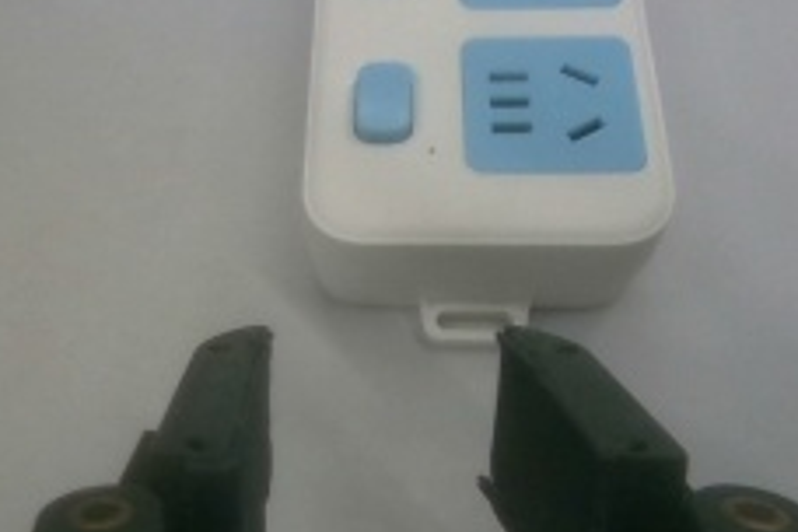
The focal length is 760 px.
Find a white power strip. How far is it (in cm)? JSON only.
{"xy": [491, 180], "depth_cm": 14.5}
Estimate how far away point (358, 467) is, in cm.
15.5
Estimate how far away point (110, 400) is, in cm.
16.4
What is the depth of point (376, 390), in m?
0.161
